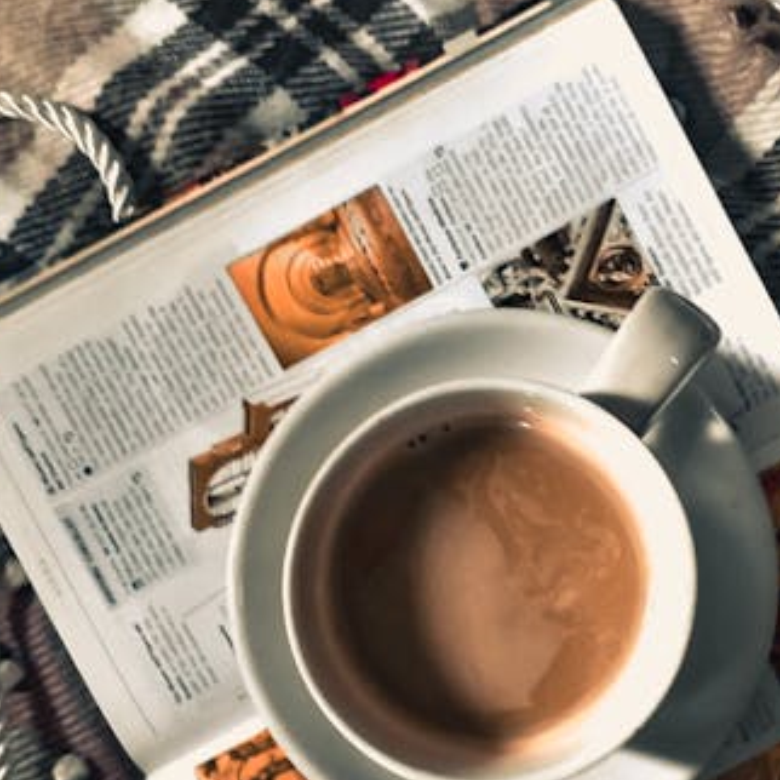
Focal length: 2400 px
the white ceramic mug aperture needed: 9.9 cm.
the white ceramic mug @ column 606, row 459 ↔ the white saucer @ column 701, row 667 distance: 6.5 cm.
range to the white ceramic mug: 59.4 cm.
